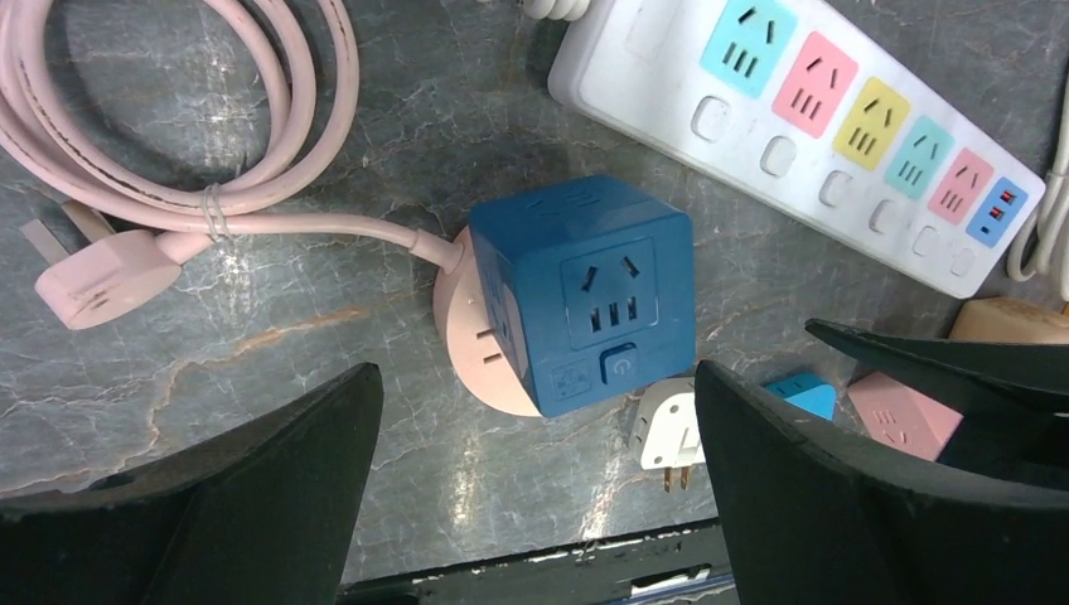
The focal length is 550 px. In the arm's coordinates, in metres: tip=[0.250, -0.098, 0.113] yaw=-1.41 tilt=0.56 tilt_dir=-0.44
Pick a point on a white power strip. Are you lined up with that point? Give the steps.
White power strip: at (748, 85)
Spot straight below the gripper: (501, 321)
Error right in the picture ≈ 0.116 m
Error up in the picture ≈ 0.069 m
Picture right, in the arm's axes = (cos(yaw), sin(yaw)) = (cos(-1.41), sin(-1.41)) = (0.160, -0.987)
Picture up, in the arm's axes = (-sin(yaw), cos(yaw)) = (0.987, 0.160)
Move = error right · picture right + error up · picture up = 0.116 · (0.160, -0.987) + 0.069 · (0.987, 0.160) = (0.087, -0.103) m
New position = tip + move = (0.250, -0.098) + (0.087, -0.103) = (0.337, -0.201) m
Distance to move = √(0.087² + (-0.103)²) = 0.135 m
Lined up (within 0.02 m)? 0.135 ≥ 0.02, so no
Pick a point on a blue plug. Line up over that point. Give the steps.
Blue plug: at (584, 245)
Spot straight below the gripper: (501, 321)
Error right in the picture ≈ 0.021 m
Error up in the picture ≈ 0.029 m
Picture right, in the arm's axes = (cos(yaw), sin(yaw)) = (cos(-1.41), sin(-1.41)) = (0.160, -0.987)
Picture up, in the arm's axes = (-sin(yaw), cos(yaw)) = (0.987, 0.160)
Move = error right · picture right + error up · picture up = 0.021 · (0.160, -0.987) + 0.029 · (0.987, 0.160) = (0.032, -0.016) m
New position = tip + move = (0.250, -0.098) + (0.032, -0.016) = (0.282, -0.114) m
Distance to move = √(0.032² + (-0.016)²) = 0.036 m
Lined up before moving (within 0.02 m)? 0.036 ≥ 0.02, so no
